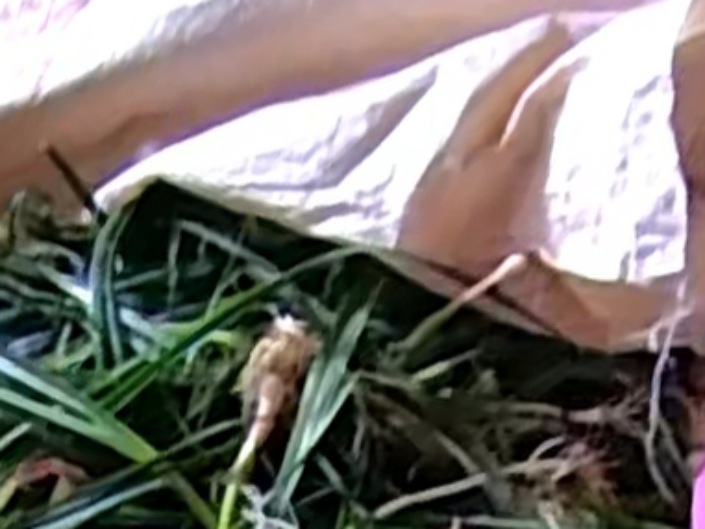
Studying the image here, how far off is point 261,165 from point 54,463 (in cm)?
21.3

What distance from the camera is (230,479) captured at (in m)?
0.686

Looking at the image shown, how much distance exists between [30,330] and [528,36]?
341mm

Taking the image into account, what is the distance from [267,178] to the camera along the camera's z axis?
78.6 centimetres

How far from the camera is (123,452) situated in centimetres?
69.2

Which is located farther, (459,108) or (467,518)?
(459,108)

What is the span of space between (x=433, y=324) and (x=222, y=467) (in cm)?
14.3

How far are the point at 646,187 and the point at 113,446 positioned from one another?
30.1cm

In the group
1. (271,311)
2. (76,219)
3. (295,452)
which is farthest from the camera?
(76,219)

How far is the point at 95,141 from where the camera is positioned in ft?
2.859

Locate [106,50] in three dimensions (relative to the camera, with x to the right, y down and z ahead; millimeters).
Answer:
(-173, -151, 943)

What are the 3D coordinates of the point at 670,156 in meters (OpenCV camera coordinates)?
(0.157, -0.054, 0.708)

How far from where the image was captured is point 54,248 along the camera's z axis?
849mm

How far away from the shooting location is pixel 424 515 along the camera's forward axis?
685 mm

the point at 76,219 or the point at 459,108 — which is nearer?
the point at 459,108

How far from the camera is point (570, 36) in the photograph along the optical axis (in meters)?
0.793

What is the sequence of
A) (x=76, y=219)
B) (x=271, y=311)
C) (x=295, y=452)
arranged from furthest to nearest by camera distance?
(x=76, y=219), (x=271, y=311), (x=295, y=452)

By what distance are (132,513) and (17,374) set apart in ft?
0.351

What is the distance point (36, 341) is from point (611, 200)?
0.342 m

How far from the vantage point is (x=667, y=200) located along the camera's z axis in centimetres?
70.6

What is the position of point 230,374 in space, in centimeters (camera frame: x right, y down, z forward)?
(-6.5, 5.9, 72.3)

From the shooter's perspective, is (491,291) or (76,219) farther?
(76,219)

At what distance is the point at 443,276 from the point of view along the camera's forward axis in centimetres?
76.2
